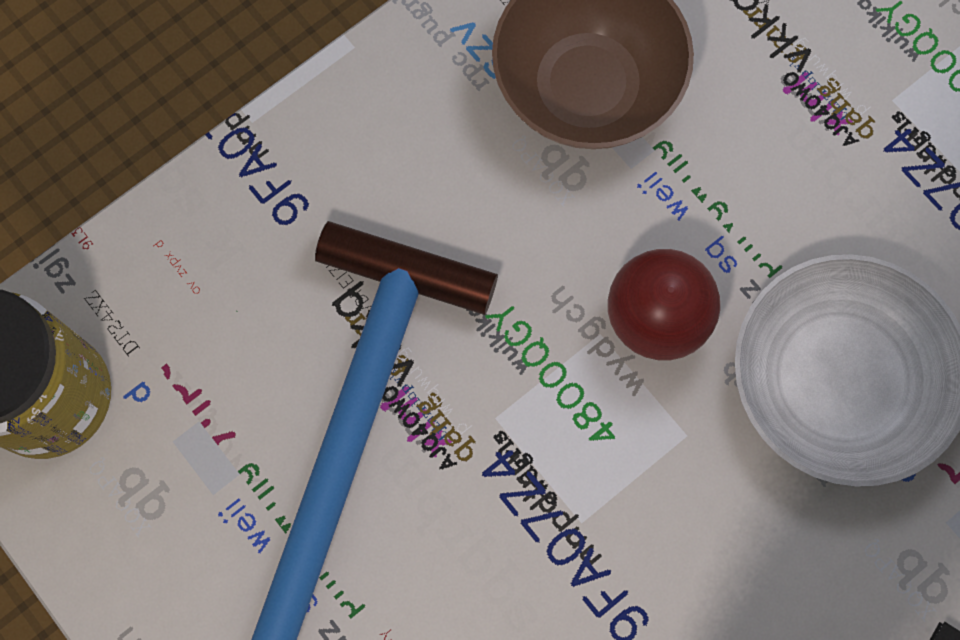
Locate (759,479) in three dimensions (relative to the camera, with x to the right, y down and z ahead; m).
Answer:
(0.168, 0.096, 0.812)

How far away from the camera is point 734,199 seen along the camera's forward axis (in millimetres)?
856

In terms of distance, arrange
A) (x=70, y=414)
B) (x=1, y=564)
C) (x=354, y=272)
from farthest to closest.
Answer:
(x=1, y=564)
(x=354, y=272)
(x=70, y=414)

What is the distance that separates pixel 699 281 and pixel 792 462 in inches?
4.67

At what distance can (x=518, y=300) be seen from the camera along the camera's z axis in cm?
84.1

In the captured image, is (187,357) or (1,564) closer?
(187,357)

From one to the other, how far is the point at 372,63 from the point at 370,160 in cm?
6.7

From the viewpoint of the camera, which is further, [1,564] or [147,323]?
[1,564]

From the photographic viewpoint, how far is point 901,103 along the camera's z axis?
2.859ft

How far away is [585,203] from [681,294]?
0.372 ft

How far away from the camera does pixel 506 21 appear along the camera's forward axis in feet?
2.765

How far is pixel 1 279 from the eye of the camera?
1.590m

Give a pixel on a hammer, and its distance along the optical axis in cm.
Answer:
(359, 399), 80.0 cm

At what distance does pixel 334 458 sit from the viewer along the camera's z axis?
79.1 centimetres

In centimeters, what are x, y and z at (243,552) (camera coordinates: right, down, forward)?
(-14.1, 13.8, 80.3)

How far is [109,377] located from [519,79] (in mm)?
316

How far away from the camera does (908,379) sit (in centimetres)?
82.2

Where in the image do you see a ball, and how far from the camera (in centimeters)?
(664, 304), 77.1 centimeters

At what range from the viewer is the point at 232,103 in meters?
1.643
